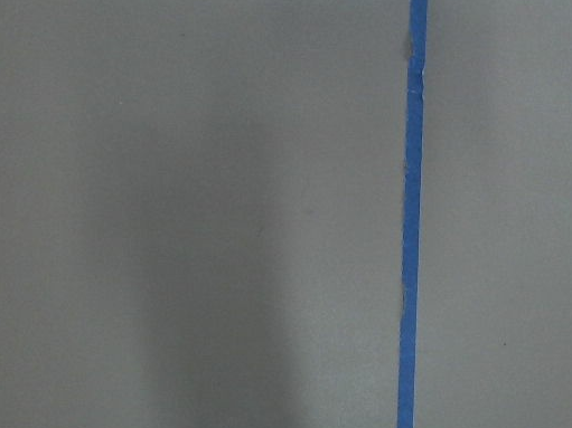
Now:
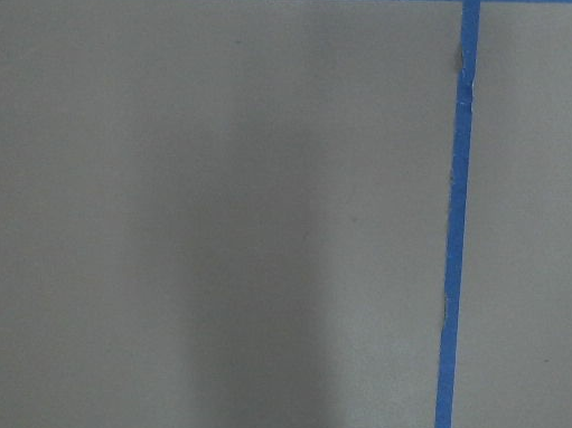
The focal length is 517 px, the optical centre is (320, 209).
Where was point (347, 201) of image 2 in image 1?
[302, 194]
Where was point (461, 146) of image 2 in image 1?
[414, 135]
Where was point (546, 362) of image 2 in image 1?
[504, 346]
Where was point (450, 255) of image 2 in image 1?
[407, 244]
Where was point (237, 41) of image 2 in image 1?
[182, 34]
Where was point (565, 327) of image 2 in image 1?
[522, 311]
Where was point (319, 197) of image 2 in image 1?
[273, 191]
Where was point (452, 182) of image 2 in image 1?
[406, 172]
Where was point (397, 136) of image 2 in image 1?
[350, 127]
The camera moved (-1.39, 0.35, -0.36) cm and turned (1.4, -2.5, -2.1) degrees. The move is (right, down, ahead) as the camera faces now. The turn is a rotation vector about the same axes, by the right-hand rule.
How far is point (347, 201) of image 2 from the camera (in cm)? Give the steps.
Match in image 1: (302, 194)
Lens distortion: small
Without the rotation = (302, 194) rotated by (-1.4, 2.5, 2.1) degrees = (325, 206)
Disparity in x = 325 - 347 = -22 px
Pixels from centre = 325 - 320 = 5 px
Depth = (focal length * move right - pixels from centre * move ahead) / disparity = (517 * (-1.39) - 5 * (-0.36)) / (-22) = (-718.63 - (-1.8)) / (-22) = -716.83 / (-22) = 32.6 cm
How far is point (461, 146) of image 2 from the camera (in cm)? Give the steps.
Match in image 1: (414, 135)
Lens distortion: small
Without the rotation = (414, 135) rotated by (-1.4, 2.5, 2.1) degrees = (440, 151)
Disparity in x = 440 - 461 = -21 px
Pixels from centre = 440 - 320 = 120 px
Depth = (focal length * move right - pixels from centre * move ahead) / disparity = (517 * (-1.39) - 120 * (-0.36)) / (-21) = (-718.63 - (-43.2)) / (-21) = -675.43 / (-21) = 32.2 cm
